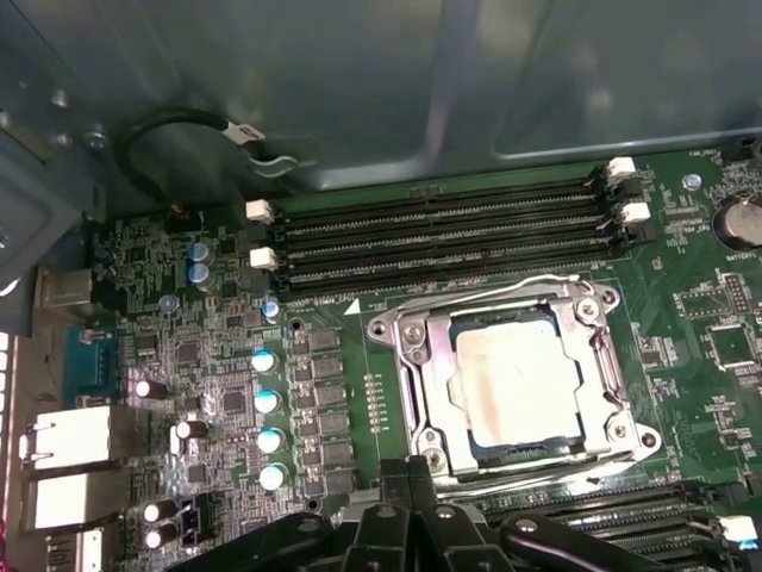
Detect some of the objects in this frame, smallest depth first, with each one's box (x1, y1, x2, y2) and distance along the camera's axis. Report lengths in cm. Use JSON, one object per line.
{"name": "black cable", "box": [113, 107, 229, 216], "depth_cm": 14.6}
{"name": "black RAM slot", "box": [574, 515, 687, 541], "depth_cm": 16.5}
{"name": "black RAM slot", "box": [556, 499, 691, 528], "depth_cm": 16.6}
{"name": "black RAM slot", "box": [487, 485, 682, 522], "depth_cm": 16.8}
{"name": "blue-topped cylindrical capacitor", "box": [254, 388, 282, 415], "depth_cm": 17.0}
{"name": "silver CPU processor", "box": [367, 274, 662, 498], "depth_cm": 17.3}
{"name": "blue-topped cylindrical capacitor", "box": [251, 348, 279, 374], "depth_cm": 17.4}
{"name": "blue-topped cylindrical capacitor", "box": [261, 298, 281, 324], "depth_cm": 17.9}
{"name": "blue-topped cylindrical capacitor", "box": [188, 263, 214, 292], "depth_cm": 18.3}
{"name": "blue-topped cylindrical capacitor", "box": [187, 242, 214, 266], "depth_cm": 18.6}
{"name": "black RAM slot", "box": [281, 244, 611, 299], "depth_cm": 18.8}
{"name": "green computer motherboard", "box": [98, 149, 762, 570], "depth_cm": 18.9}
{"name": "black RAM slot", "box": [288, 224, 601, 274], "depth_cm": 19.5}
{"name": "black RAM slot", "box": [286, 201, 600, 249], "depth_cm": 19.7}
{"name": "black RAM slot", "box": [285, 194, 598, 238], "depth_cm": 20.1}

